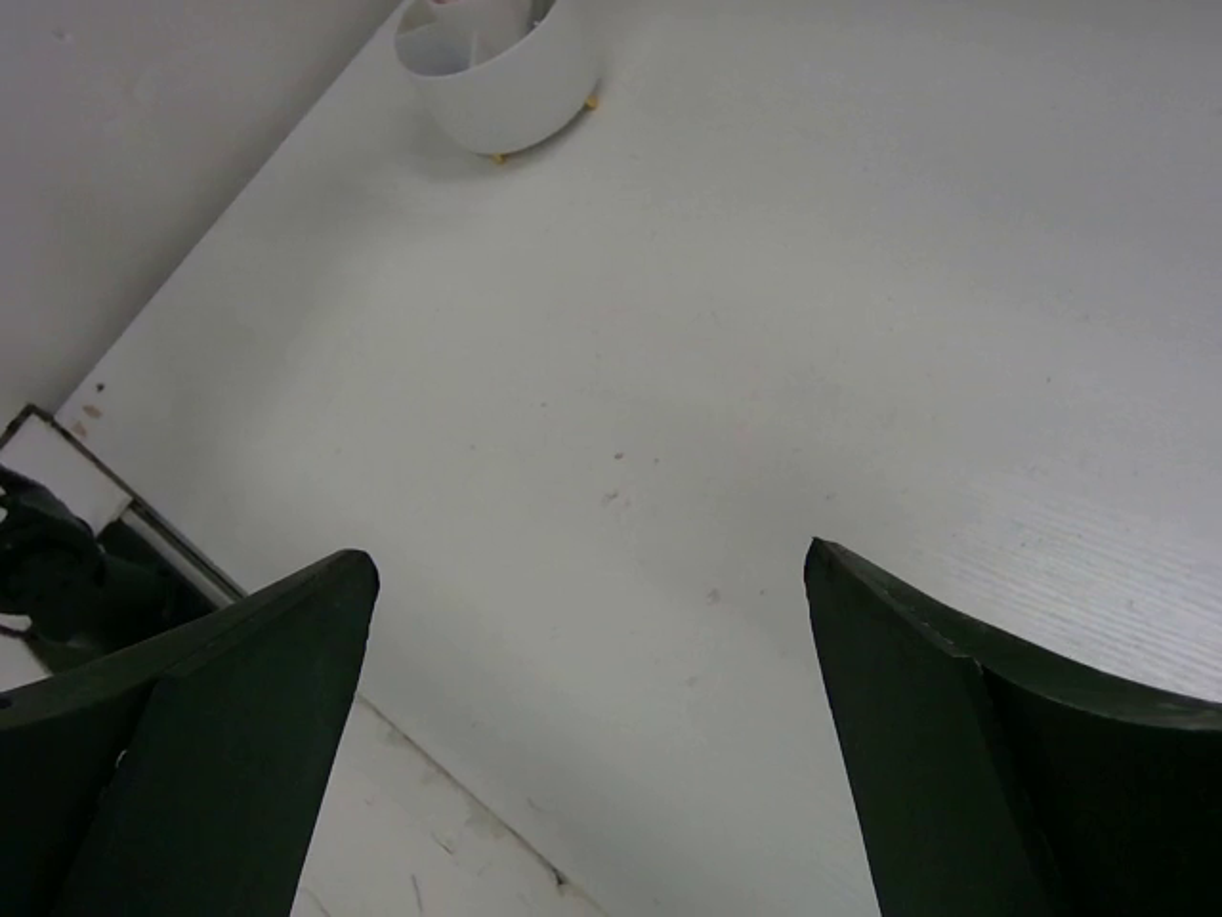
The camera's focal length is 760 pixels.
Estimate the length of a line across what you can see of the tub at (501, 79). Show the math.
True size ~ 14.9 cm
Edges: (411, 81), (600, 81)
Size in pixels = 600 - 411 = 189 px
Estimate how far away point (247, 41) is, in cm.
72.0
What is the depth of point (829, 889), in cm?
33.4
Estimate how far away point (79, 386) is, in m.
0.69
